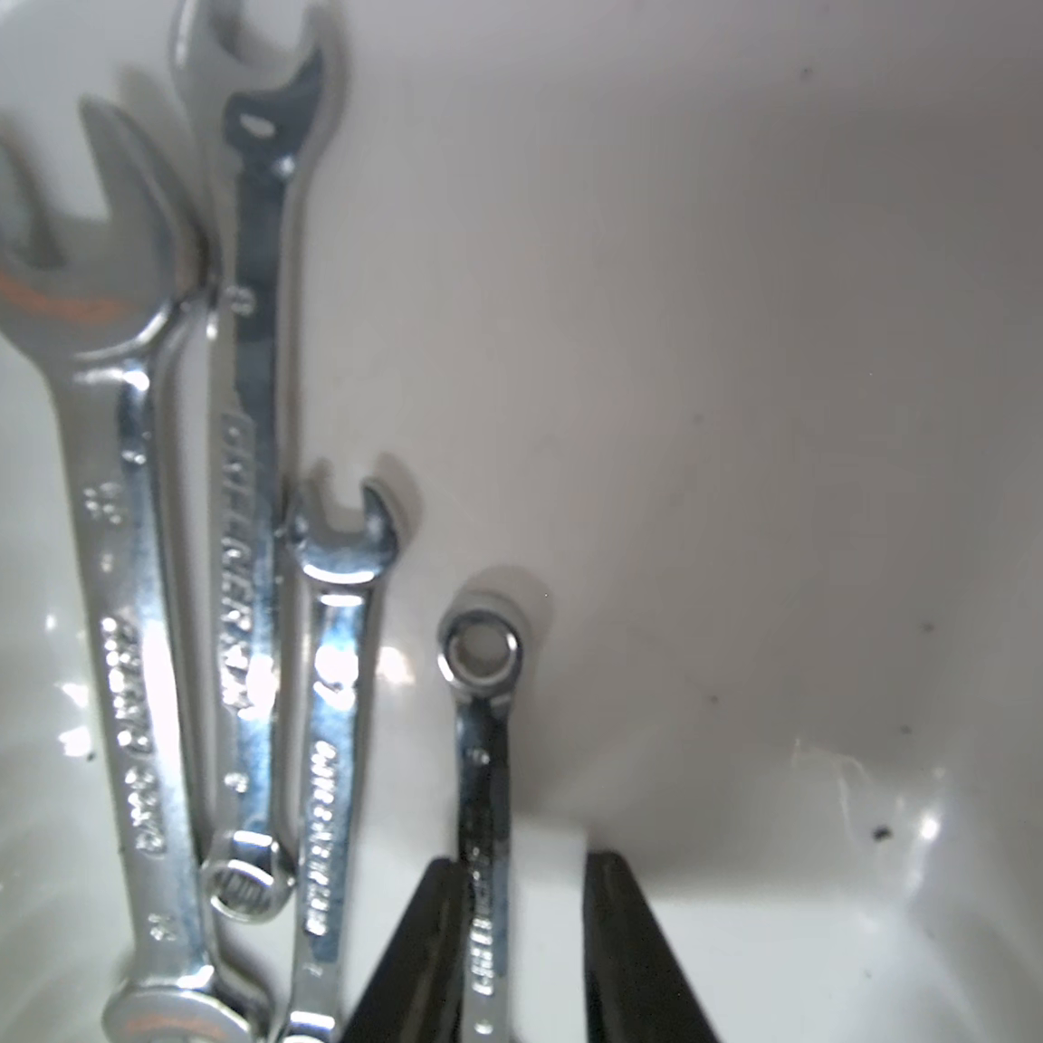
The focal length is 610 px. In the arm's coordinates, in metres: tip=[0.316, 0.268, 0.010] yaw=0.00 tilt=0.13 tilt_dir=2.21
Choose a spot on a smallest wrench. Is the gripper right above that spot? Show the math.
Smallest wrench: at (481, 753)
Going straight down, the gripper lands at: (515, 888)
Gap right in the picture ≈ -0.005 m
Gap up in the picture ≈ 0.026 m
Picture right, in the arm's axes = (cos(yaw), sin(yaw)) = (cos(0.00), sin(0.00)) = (1.000, 0.000)
Picture up, in the arm's axes = (-sin(yaw), cos(yaw)) = (0.000, 1.000)
Move = gap right · picture right + gap up · picture up = -0.005 · (1.000, 0.000) + 0.026 · (0.000, 1.000) = (-0.005, 0.026) m
New position = tip + move = (0.316, 0.268) + (-0.005, 0.026) = (0.311, 0.294) m
Distance to move = √((-0.005)² + 0.026²) = 0.026 m
Lined up (within 0.02 m)? 0.026 ≥ 0.02, so no
